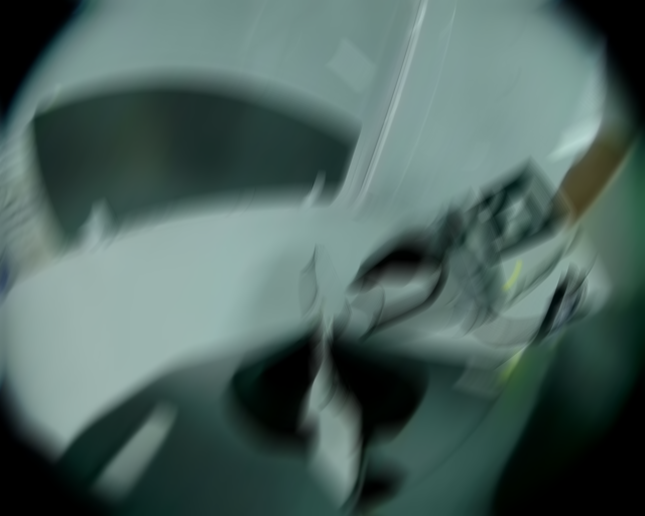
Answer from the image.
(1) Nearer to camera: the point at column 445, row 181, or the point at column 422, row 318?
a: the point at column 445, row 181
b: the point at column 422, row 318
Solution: b
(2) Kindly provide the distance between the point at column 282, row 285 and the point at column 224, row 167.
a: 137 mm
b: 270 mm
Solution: b
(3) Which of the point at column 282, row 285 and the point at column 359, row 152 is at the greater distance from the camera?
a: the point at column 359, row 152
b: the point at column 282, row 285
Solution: a
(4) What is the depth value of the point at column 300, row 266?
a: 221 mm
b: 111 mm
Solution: a
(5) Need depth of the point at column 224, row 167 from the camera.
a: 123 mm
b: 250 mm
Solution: b
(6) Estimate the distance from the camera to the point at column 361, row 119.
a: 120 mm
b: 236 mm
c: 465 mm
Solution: c
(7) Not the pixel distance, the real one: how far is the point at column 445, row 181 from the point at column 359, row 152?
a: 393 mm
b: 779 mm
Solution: a
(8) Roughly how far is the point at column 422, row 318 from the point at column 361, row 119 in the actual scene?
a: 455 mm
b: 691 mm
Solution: b
